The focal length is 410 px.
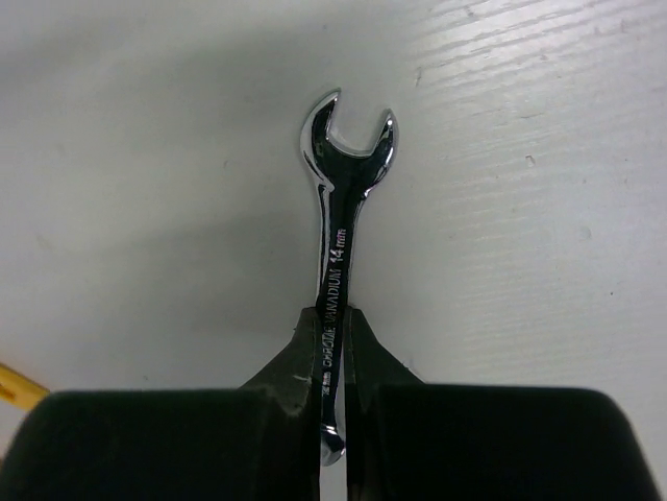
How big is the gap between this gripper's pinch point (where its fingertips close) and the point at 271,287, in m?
0.025

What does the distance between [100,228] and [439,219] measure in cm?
11.9

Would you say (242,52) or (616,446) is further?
(242,52)

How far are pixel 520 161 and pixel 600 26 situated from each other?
1.55 inches

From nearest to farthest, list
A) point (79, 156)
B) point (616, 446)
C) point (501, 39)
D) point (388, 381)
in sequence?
point (616, 446) → point (388, 381) → point (501, 39) → point (79, 156)

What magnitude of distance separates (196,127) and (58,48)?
0.152 ft

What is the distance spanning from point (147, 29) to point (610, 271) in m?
0.164

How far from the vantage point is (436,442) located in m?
0.032

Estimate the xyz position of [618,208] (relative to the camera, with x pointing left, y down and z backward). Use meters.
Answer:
(-0.088, -0.014, -0.127)

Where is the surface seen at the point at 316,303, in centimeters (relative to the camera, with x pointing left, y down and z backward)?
(0.8, 1.8, -14.9)

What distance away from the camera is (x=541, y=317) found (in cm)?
14.4

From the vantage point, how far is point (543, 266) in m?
0.136

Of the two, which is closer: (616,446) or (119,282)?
(616,446)

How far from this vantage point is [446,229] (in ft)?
0.441

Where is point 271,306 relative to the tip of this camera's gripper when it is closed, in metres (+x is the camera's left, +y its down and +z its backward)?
(0.023, -0.004, -0.003)

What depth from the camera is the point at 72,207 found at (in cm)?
14.3

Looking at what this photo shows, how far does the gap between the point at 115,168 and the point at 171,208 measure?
0.88 inches

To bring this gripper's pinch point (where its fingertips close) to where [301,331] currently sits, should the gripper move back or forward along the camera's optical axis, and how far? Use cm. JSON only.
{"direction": "back", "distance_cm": 3.0}

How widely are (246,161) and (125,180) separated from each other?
43mm

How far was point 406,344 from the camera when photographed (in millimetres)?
153

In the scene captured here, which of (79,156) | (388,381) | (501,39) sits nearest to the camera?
(388,381)

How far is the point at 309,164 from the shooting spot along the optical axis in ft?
0.427

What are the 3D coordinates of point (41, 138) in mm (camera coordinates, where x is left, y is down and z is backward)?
(99, -38, -135)

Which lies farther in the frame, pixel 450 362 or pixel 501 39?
pixel 450 362

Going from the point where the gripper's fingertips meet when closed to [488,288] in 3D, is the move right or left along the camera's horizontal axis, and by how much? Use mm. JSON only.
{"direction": "right", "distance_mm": 54}

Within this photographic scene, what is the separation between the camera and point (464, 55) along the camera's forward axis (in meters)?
0.115

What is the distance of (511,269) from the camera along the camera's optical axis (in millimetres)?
138
